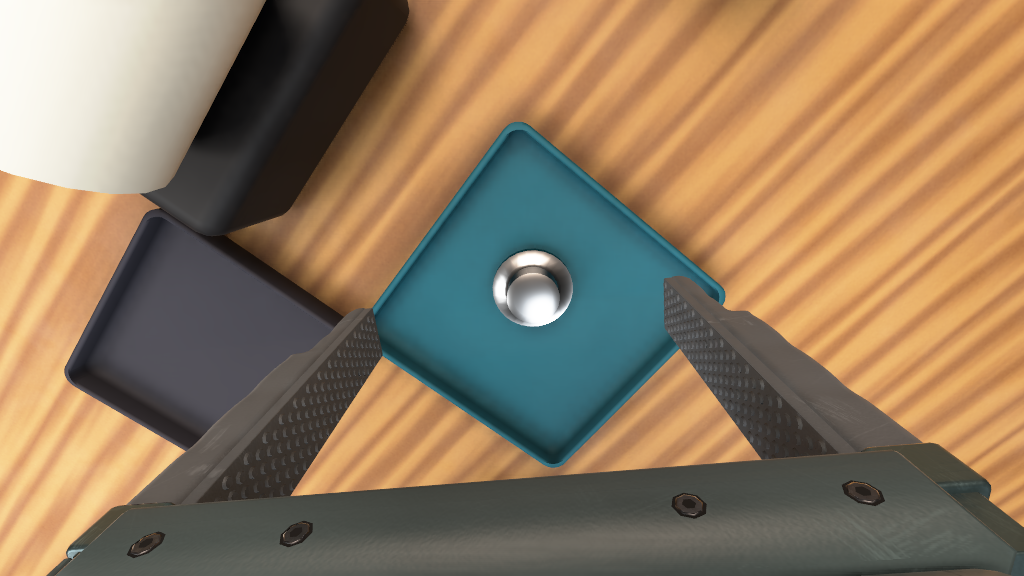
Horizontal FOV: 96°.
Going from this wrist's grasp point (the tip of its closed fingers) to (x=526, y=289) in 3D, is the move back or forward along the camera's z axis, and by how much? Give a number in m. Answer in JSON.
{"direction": "forward", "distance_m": 0.050}

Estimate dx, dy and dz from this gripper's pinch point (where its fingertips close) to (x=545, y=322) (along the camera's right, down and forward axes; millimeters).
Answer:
(18, 8, 75)

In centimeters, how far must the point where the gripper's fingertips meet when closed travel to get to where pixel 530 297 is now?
5.3

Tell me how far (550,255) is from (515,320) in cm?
4.6

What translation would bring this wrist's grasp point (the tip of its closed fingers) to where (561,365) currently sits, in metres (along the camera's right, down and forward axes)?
(0.029, 0.037, 0.089)

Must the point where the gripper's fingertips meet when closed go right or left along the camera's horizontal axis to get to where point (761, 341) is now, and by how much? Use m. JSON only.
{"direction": "right", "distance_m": 0.069}

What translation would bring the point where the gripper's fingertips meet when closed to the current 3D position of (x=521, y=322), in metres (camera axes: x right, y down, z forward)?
(0.003, 0.008, 0.075)

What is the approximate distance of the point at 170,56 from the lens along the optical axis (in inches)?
5.17

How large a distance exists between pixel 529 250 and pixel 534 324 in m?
0.046

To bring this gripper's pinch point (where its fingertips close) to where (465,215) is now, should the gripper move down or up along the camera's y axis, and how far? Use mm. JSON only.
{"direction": "up", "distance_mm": 56}

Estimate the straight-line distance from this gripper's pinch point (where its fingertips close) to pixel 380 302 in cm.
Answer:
10.2

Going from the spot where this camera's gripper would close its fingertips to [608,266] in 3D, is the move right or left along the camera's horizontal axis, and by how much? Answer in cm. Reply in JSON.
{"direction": "right", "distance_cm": 5.5}

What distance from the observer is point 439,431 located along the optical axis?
0.319 m

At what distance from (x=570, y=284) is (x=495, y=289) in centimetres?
4.5

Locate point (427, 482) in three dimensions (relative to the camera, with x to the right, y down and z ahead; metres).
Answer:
(-0.061, 0.141, 0.333)

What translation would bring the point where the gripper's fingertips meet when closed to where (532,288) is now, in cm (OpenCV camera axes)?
(0.9, -1.3, 5.0)

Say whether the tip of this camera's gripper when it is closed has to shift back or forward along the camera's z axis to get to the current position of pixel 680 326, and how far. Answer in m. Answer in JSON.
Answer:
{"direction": "back", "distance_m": 0.028}

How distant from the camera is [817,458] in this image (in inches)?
2.84

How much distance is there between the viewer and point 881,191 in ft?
0.861

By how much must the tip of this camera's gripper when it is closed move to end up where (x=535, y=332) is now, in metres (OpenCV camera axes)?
(0.012, 0.015, 0.082)
